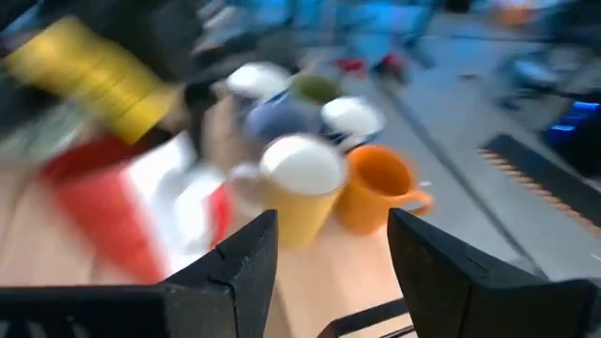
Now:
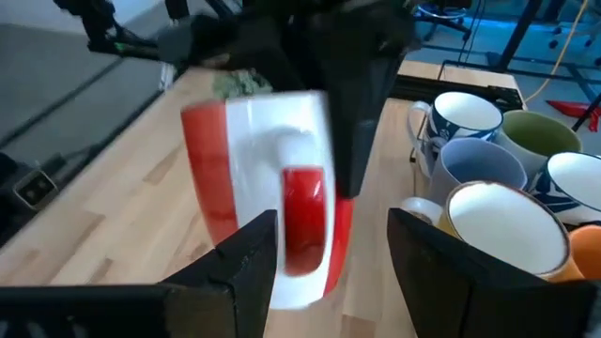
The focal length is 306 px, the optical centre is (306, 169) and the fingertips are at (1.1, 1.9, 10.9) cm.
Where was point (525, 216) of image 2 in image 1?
[315, 155]
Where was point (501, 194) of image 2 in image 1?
[297, 144]
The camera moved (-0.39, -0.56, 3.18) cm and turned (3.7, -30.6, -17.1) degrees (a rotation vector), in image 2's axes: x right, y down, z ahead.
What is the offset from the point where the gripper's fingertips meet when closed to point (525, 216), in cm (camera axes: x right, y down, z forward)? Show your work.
In image 1: (315, 155)
Lens distortion: small, but the point shifts too little to triangulate reliably
Depth ≈ 26.1 cm
Right of the camera ≈ 18.9 cm
Down from the camera ≈ 4.1 cm
From the fingertips = (right, down, depth) − fingertips = (18.9, 4.1, 26.1) − (1.1, 1.9, 10.9) = (17.8, 2.2, 15.2) cm
Between the fingers? no
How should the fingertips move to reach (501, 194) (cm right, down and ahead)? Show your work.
In image 1: (297, 144)
Lens distortion: small, but the point shifts too little to triangulate reliably
Depth ≈ 27.6 cm
Right of the camera ≈ 17.8 cm
Down from the camera ≈ 2.3 cm
From the fingertips = (right, down, depth) − fingertips = (17.8, 2.3, 27.6) − (1.1, 1.9, 10.9) = (16.7, 0.4, 16.7) cm
Between the fingers? no
